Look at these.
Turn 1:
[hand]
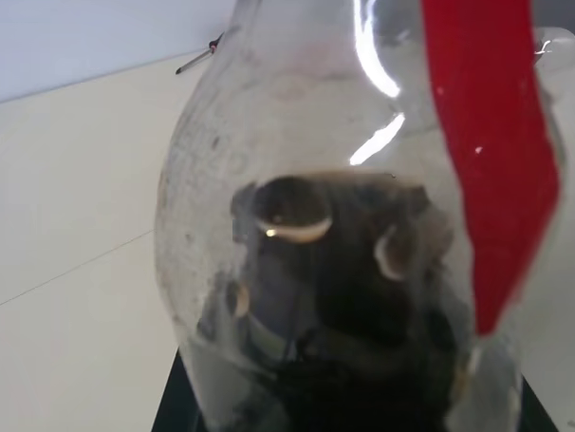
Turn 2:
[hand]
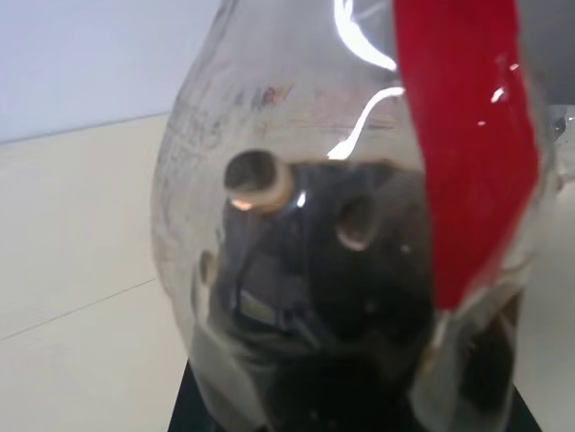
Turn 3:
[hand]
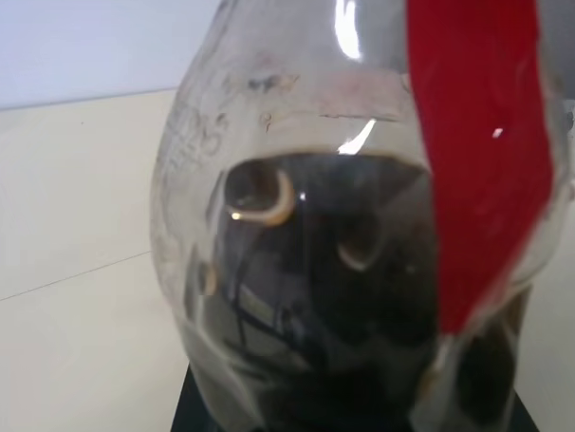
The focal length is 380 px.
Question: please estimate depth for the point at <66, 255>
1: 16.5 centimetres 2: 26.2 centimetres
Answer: 2

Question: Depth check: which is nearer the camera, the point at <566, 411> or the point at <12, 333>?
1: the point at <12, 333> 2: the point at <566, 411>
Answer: 2

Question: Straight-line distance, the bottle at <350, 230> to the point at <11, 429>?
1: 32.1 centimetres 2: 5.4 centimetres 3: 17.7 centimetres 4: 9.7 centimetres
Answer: 3

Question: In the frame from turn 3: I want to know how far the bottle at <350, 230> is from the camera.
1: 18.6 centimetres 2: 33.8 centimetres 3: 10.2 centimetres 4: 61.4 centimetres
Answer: 1

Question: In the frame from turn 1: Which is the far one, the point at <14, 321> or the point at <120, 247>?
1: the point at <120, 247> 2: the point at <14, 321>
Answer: 1

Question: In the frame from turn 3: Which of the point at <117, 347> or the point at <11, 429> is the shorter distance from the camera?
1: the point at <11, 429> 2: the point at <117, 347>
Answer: 1

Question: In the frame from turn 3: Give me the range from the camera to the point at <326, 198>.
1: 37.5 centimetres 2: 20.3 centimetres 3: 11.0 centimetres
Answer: 2

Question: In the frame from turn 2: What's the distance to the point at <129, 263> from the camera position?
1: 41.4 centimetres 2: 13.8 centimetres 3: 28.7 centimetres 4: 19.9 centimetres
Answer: 3

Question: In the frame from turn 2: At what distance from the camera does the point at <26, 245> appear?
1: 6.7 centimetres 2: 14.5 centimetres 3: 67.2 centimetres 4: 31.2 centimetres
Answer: 4

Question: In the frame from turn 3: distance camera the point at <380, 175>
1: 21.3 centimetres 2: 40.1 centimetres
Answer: 1

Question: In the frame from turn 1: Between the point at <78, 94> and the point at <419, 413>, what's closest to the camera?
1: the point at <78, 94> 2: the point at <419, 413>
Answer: 2

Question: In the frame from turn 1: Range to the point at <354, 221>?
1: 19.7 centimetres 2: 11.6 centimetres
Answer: 1

